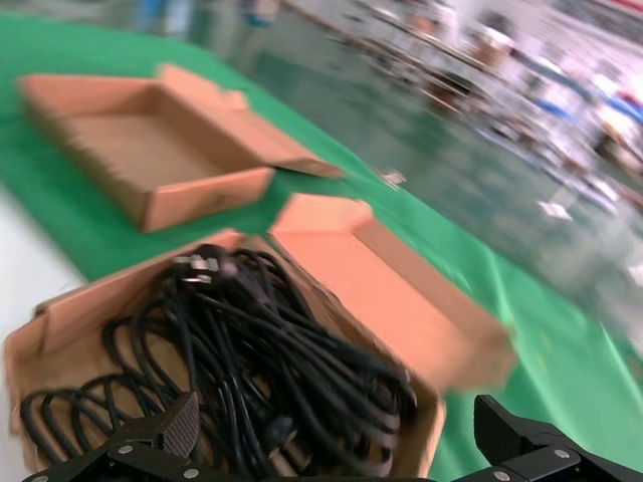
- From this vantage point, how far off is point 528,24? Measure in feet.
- In camera coordinates, point 528,24 has a depth of 14.9 ft.
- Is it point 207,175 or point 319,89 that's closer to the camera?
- Weighing point 207,175 against point 319,89 for camera distance, the nearer is point 207,175.
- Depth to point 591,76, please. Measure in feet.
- From the viewpoint of this photo, point 591,76 is 13.9 ft away.
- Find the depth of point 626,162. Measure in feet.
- The distance from the camera to point 626,162 comes out to 10.2 ft.
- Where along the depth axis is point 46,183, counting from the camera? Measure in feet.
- Point 46,183 lies at roughly 1.3 ft from the camera.
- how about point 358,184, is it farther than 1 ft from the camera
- Yes.
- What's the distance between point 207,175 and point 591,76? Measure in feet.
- A string stretched from point 207,175 to point 591,76 would measure 16.7 ft.
